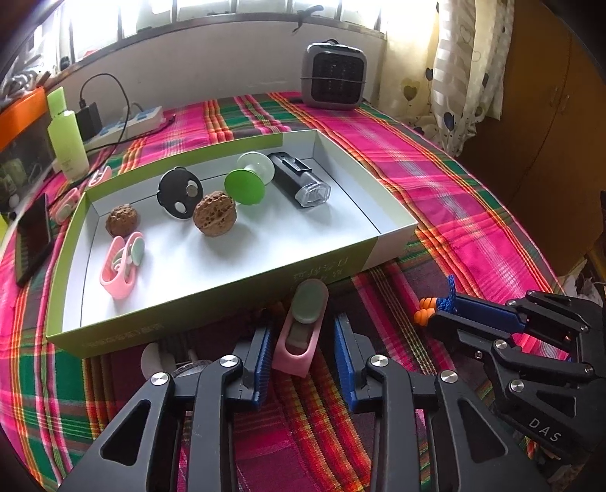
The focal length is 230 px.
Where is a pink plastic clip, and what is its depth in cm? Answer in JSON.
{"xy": [289, 363], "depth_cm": 10.0}
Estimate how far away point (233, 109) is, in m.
0.344
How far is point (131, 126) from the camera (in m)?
0.268
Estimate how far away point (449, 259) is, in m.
0.166
